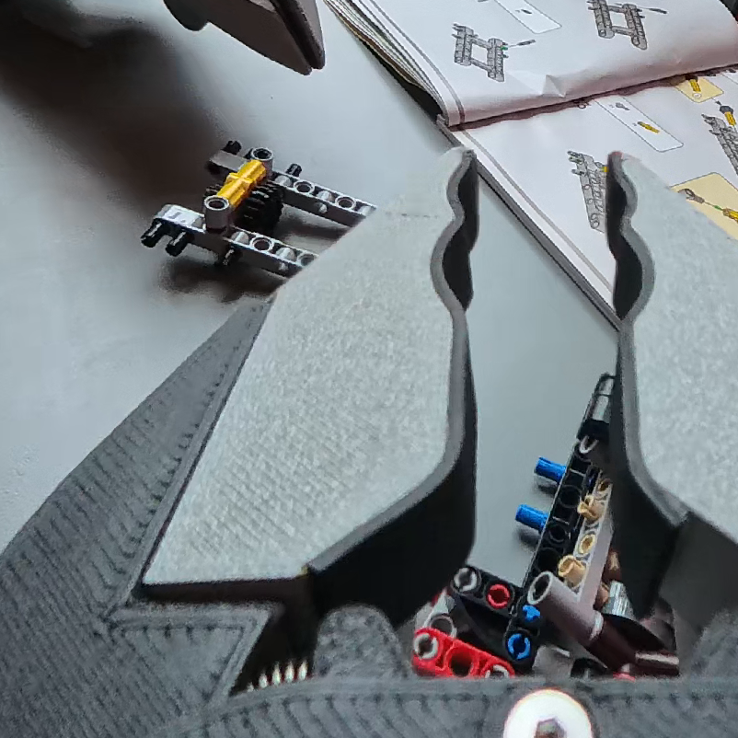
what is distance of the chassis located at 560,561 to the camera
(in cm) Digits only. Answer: 17.1
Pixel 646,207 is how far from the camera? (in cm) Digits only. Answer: 10.6
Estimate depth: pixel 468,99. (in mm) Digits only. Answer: 312
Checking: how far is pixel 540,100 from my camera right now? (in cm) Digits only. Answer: 32.0
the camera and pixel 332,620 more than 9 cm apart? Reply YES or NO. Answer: NO
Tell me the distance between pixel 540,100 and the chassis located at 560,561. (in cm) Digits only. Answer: 22.7
